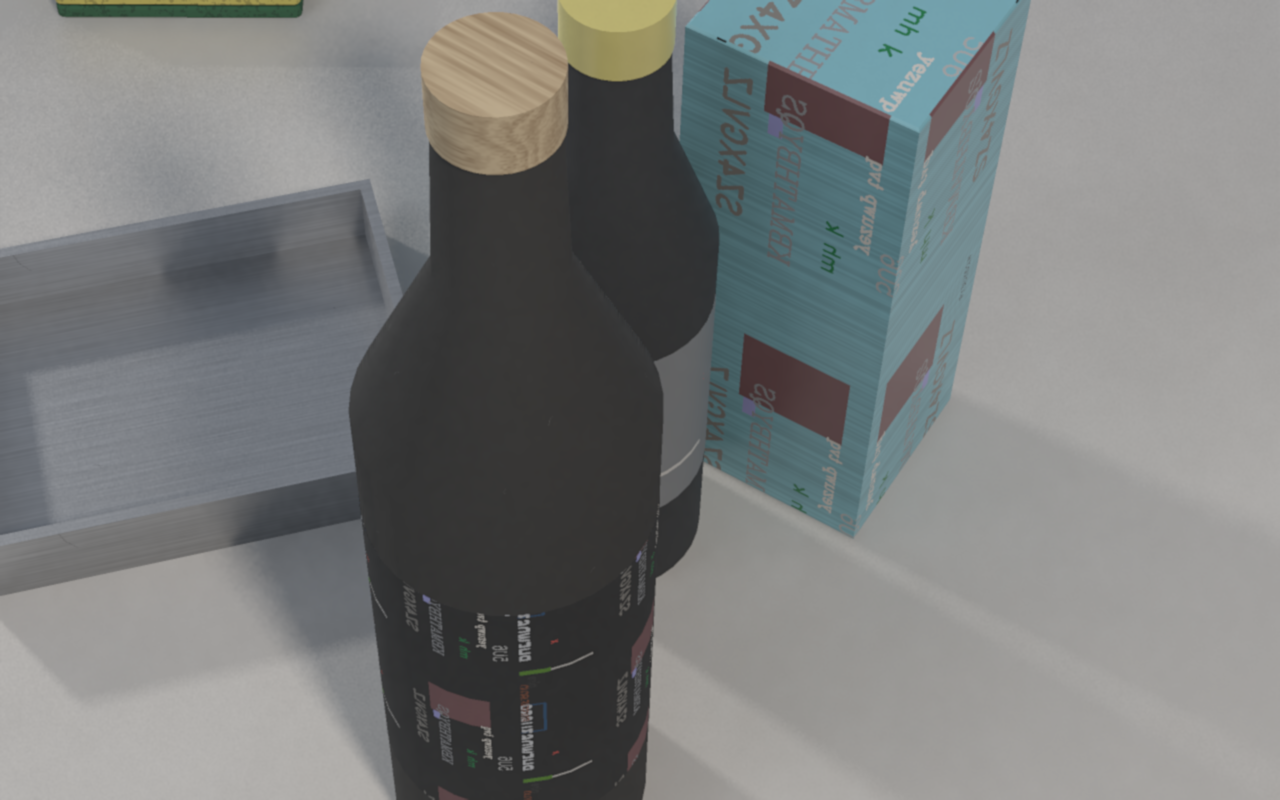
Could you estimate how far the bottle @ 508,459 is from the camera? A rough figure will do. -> approximately 22 inches
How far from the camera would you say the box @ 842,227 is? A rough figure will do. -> approximately 27 inches
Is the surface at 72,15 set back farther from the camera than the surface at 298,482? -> yes
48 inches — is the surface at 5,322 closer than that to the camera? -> yes
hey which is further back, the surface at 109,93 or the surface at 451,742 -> the surface at 109,93
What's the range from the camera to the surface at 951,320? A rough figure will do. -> approximately 31 inches
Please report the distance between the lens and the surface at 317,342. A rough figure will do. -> approximately 33 inches
